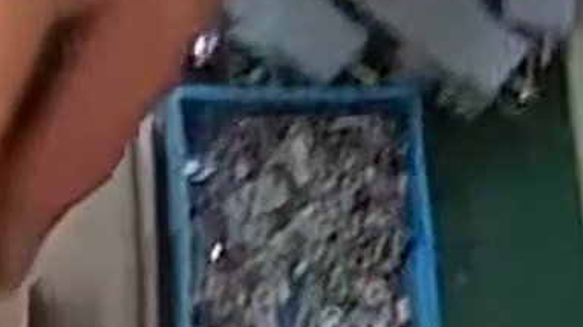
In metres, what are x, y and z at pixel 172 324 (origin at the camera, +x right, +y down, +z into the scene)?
(-0.032, 0.044, 0.325)

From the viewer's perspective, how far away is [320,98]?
336 millimetres

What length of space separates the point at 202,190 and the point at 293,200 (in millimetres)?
26

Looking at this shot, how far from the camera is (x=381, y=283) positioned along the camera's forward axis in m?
0.338

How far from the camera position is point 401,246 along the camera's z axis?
339mm

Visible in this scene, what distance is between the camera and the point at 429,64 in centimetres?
34.7

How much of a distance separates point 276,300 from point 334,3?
0.085 m

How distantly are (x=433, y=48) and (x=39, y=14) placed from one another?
0.592 ft

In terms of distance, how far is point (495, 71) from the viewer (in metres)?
0.343

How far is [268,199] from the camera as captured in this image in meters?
0.339

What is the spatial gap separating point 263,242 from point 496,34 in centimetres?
8.7

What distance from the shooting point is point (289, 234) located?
0.341 meters

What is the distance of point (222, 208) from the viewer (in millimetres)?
336

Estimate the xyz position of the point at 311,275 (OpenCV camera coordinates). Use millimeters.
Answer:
(5, 32, 339)

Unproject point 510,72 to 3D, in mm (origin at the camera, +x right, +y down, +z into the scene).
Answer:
(60, -25, 344)

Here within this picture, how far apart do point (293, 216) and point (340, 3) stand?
0.201ft

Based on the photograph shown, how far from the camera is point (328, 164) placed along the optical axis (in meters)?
0.344

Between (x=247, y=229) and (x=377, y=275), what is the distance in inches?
1.51
